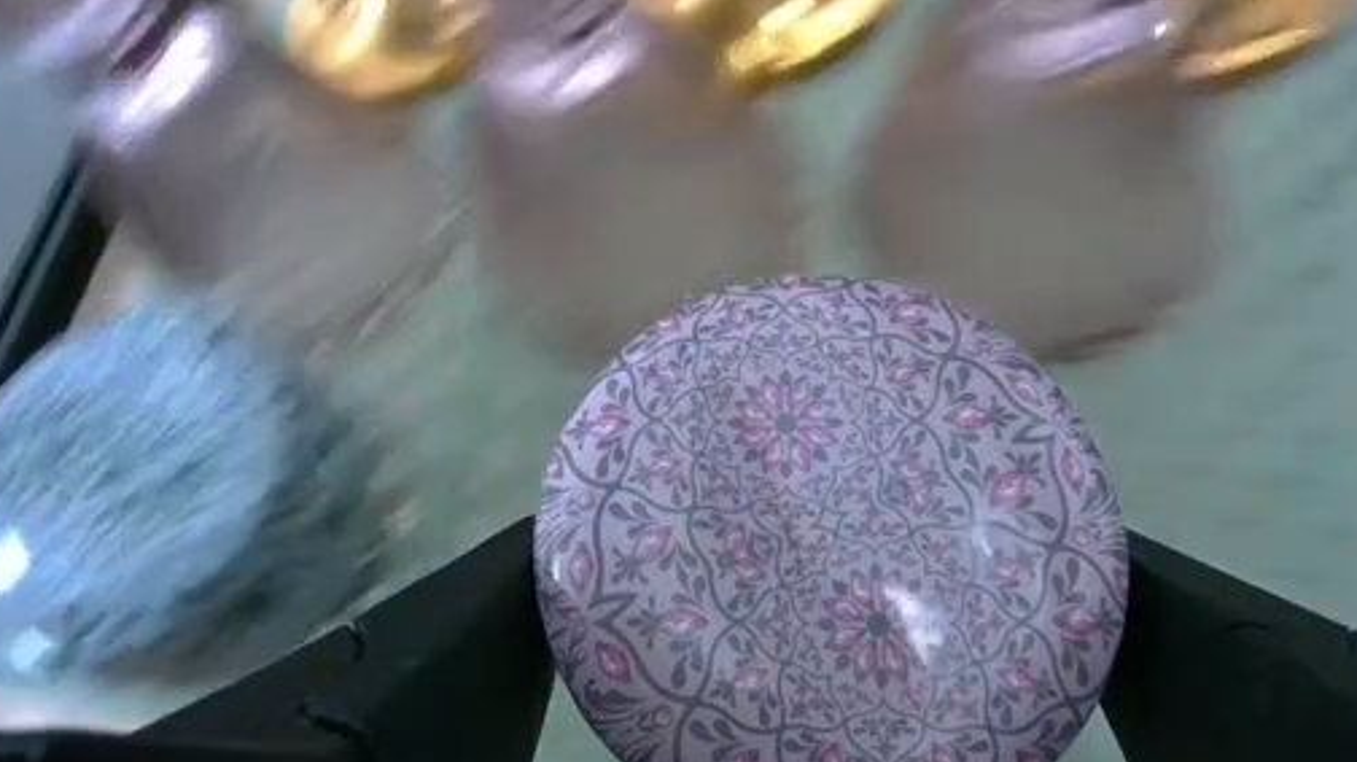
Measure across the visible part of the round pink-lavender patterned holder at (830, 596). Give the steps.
Physical size ≈ 5.8 cm
Opposite edges: (537, 565), (1126, 565)
Size in the image = 1126 − 537 = 589 px
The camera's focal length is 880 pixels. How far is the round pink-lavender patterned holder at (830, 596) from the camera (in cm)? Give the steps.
Depth = focal length × physical size ÷ size in the image = 880 × 5.8 ÷ 589 = 8.7 cm
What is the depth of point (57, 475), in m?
0.14
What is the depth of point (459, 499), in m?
0.17
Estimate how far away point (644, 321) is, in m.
0.17
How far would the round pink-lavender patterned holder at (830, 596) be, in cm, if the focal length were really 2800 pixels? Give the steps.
Depth = focal length × physical size ÷ size in the image = 2800 × 5.8 ÷ 589 = 27.6 cm
